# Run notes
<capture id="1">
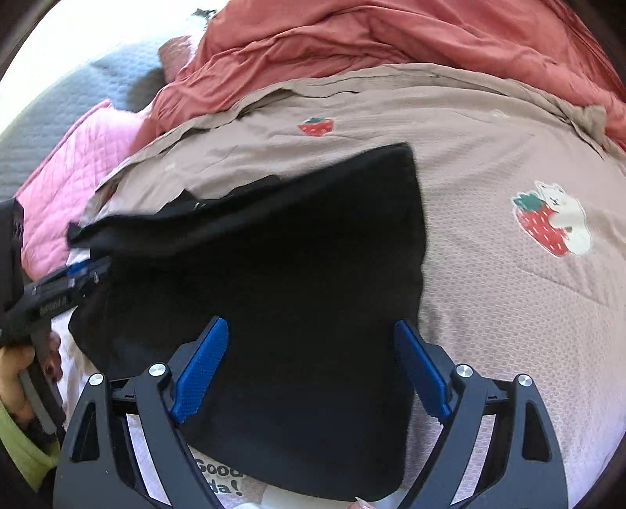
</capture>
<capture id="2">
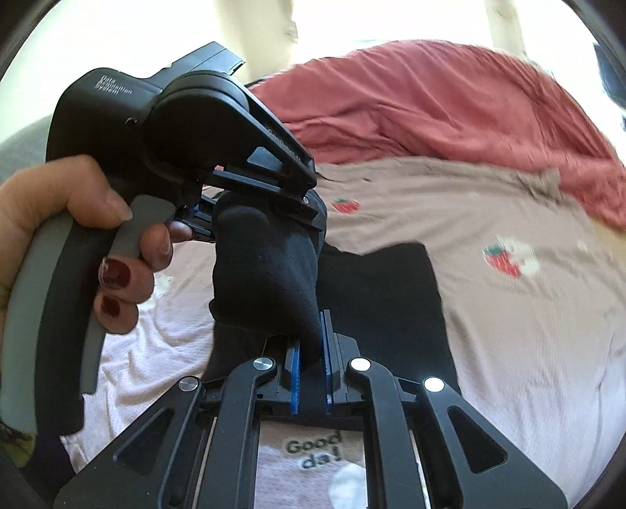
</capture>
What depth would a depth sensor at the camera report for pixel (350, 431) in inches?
6 inches.
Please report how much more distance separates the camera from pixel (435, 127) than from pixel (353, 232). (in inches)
4 inches.
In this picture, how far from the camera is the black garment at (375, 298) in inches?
10 inches.
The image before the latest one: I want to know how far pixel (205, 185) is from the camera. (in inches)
12 inches.
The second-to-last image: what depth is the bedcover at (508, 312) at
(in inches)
4 inches.
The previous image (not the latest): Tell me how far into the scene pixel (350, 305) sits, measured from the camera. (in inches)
6 inches.
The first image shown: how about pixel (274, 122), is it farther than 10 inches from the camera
Yes.
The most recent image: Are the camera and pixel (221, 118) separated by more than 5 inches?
No.
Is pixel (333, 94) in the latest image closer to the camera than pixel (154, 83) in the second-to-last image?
Yes.
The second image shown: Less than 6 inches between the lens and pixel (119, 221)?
Yes.
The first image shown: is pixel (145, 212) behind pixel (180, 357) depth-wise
Yes.
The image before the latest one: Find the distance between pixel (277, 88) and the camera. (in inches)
14 inches.
